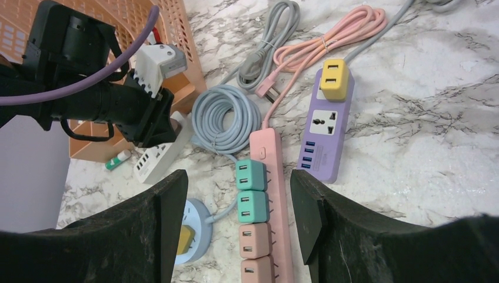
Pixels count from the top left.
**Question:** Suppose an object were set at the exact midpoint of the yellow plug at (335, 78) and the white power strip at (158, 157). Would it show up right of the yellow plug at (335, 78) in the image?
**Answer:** no

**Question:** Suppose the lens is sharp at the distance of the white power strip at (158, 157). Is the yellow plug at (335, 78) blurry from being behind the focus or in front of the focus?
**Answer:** in front of the focus

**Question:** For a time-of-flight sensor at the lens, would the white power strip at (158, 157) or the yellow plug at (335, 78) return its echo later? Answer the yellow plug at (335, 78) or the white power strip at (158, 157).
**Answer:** the white power strip

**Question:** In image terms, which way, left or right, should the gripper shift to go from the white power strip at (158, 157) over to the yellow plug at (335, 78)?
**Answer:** right

